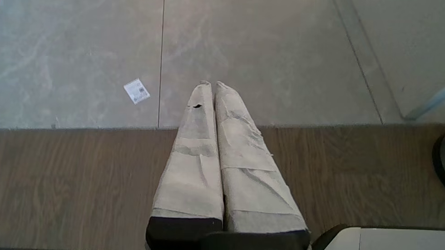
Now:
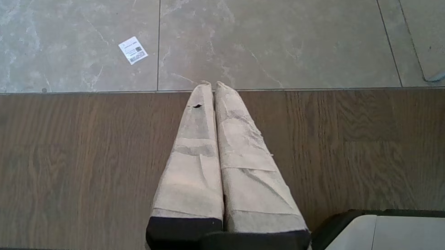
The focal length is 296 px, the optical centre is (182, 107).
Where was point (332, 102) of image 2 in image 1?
[319, 138]
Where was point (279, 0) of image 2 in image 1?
[267, 49]
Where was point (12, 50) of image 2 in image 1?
[27, 90]
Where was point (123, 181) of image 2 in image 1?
[124, 212]
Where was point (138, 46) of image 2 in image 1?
[141, 88]
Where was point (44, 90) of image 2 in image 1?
[53, 126]
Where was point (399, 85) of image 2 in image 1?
[380, 122]
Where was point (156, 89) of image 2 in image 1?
[157, 126]
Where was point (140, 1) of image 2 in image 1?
[144, 49]
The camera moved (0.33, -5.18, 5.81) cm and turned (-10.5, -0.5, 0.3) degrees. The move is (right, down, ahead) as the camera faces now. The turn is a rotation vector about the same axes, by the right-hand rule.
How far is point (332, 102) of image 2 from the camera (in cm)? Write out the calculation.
Same point in image 1: (319, 138)
Lens distortion: small
Without the rotation = (319, 138) rotated by (10.5, 0.5, -0.3) degrees = (322, 83)
Shift in y = 83 - 102 = -19 px
Pixels from centre = 83 - 107 = -24 px
Depth = (focal length · move down - pixels from centre · move ahead) / shift = (296 · (-5.18) - (-24) · 5.81) / (-19) = (-1533.28 - (-139.44)) / (-19) = -1393.84 / (-19) = 73.4 cm
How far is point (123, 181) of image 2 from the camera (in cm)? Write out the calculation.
Same point in image 1: (124, 212)
Lens distortion: small
Without the rotation = (124, 212) rotated by (10.5, 0.5, -0.3) degrees = (130, 154)
Shift in y = 154 - 181 = -27 px
Pixels from centre = 154 - 107 = 47 px
Depth = (focal length · move down - pixels from centre · move ahead) / shift = (296 · (-5.18) - 47 · 5.81) / (-27) = (-1533.28 - 273.07) / (-27) = -1806.35 / (-27) = 66.9 cm
